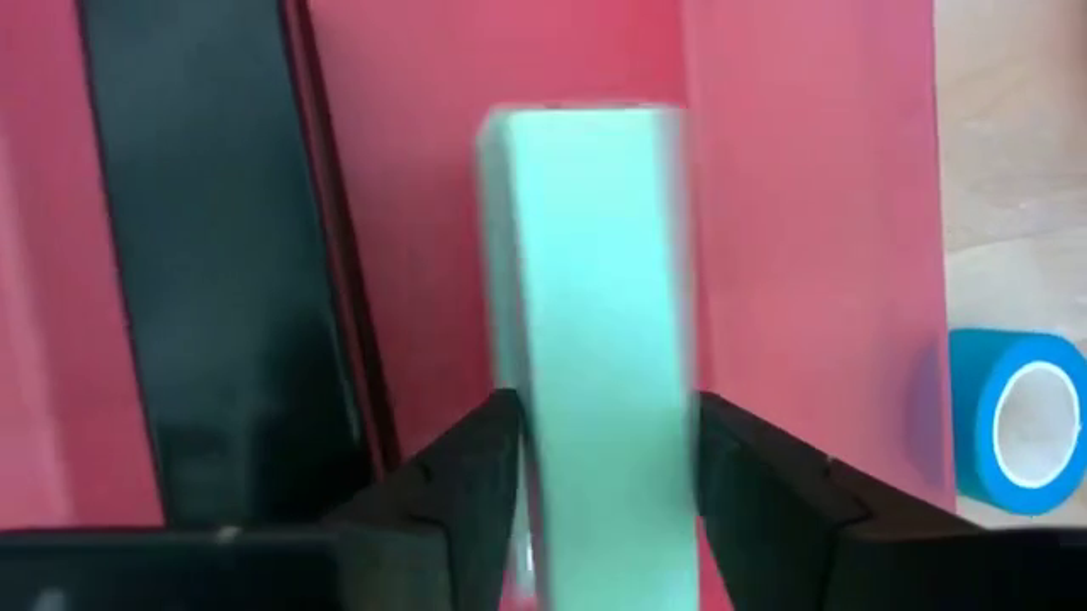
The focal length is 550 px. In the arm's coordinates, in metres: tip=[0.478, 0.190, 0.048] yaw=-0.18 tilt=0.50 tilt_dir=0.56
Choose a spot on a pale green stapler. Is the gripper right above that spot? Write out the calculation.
Pale green stapler: pixel (585, 323)
Going straight down, the gripper lands at: (598, 407)
Error right in the image ≈ -0.009 m
Error up in the image ≈ 0.017 m
Image right, in the arm's axes = (cos(yaw), sin(yaw)) = (cos(-0.18), sin(-0.18)) = (0.984, -0.179)
Image up, in the arm's axes = (-sin(yaw), cos(yaw)) = (0.179, 0.984)
Move = error right × image right + error up × image up = -0.009 × (0.984, -0.179) + 0.017 × (0.179, 0.984) = (-0.006, 0.018) m
Target = tip + move = (0.478, 0.190) + (-0.006, 0.018) = (0.472, 0.208) m
Distance to move = √((-0.006)² + 0.018²) = 0.019 m
Lined up (within 0.02 m)? 0.019 < 0.02, so yes
